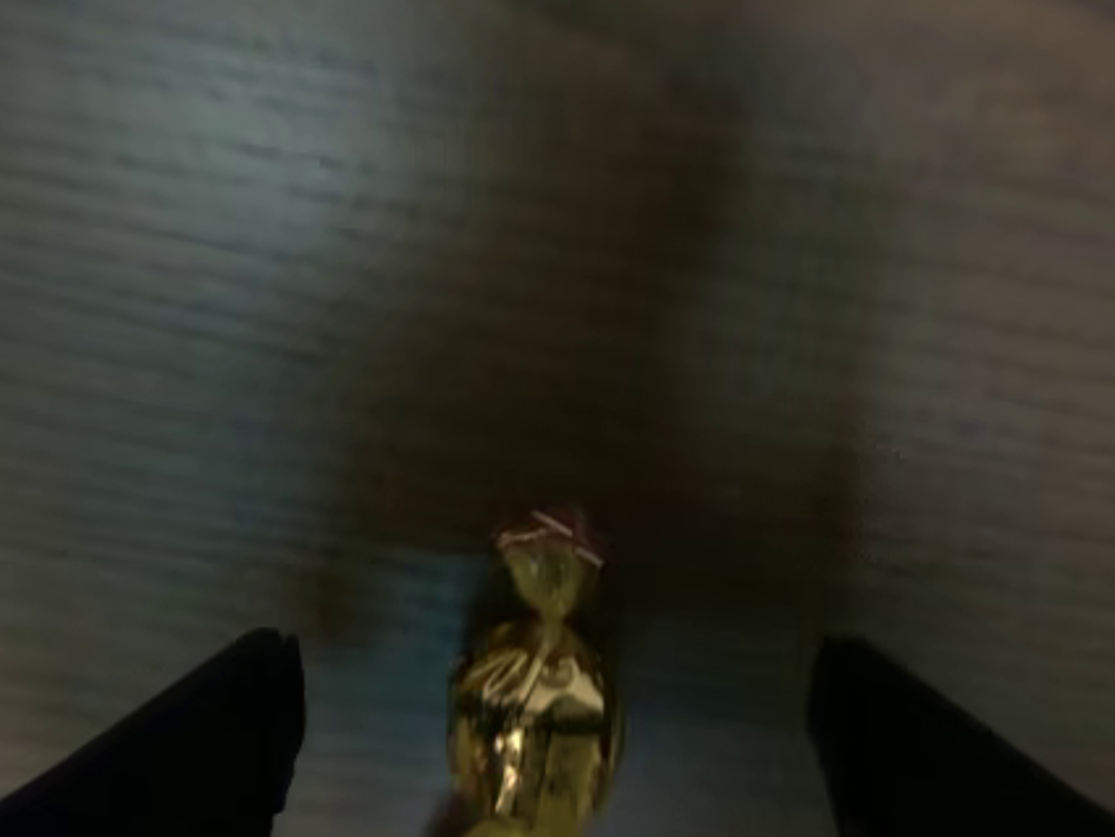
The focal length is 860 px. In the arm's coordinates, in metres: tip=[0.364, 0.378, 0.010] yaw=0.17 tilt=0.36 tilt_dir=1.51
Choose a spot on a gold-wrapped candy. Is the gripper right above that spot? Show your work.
Gold-wrapped candy: pixel (533, 709)
Spot straight below the gripper: (574, 577)
Offset right in the picture: about -0.006 m
Offset up in the picture: about -0.012 m
Picture right, in the arm's axes = (cos(yaw), sin(yaw)) = (cos(0.17), sin(0.17)) = (0.986, 0.169)
Picture up, in the arm's axes = (-sin(yaw), cos(yaw)) = (-0.169, 0.986)
Move = offset right * picture right + offset up * picture up = -0.006 * (0.986, 0.169) + (-0.012) * (-0.169, 0.986) = (-0.004, -0.013) m
Target = tip + move = (0.364, 0.378) + (-0.004, -0.013) = (0.360, 0.365) m
Length of the move = sqrt((-0.004)^2 + (-0.013)^2) = 0.014 m
Lined up (within 0.02 m)? 0.014 < 0.02, so yes
